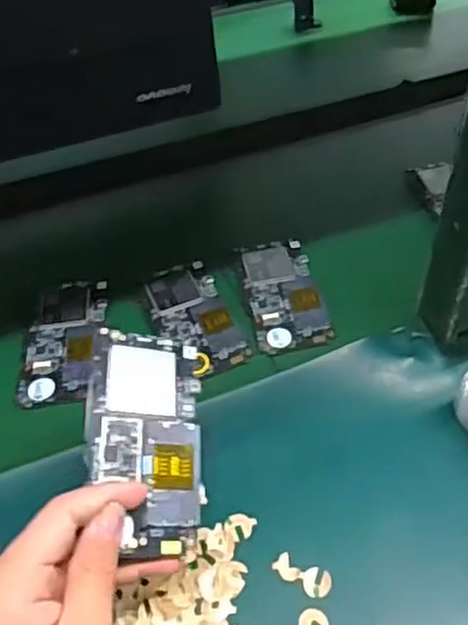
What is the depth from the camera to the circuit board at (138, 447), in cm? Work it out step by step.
Edge pixels: (137, 333), (143, 562)
Actual span parallel to the image plane ≈ 13.2 cm
Apparent span = √((143 − 137)² + (562 − 333)²) = 229 px
Focal length ≈ 670 px
Distance = focal length × actual span / apparent span = 670 × 13.2 / 229 = 38.6 cm
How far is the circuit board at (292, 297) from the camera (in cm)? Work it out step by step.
Edge pixels: (270, 243), (300, 349)
Actual span parallel to the image plane ≈ 9.7 cm
Apparent span = √((300 − 270)² + (349 − 243)²) = 110 px
Distance = focal length × actual span / apparent span = 670 × 9.7 / 110 = 59.1 cm
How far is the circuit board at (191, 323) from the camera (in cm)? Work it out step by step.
Edge pixels: (164, 270), (220, 370)
Actual span parallel to the image plane ≈ 9.8 cm
Apparent span = √((220 − 164)² + (370 − 270)²) = 115 px
Distance = focal length × actual span / apparent span = 670 × 9.8 / 115 = 57.1 cm
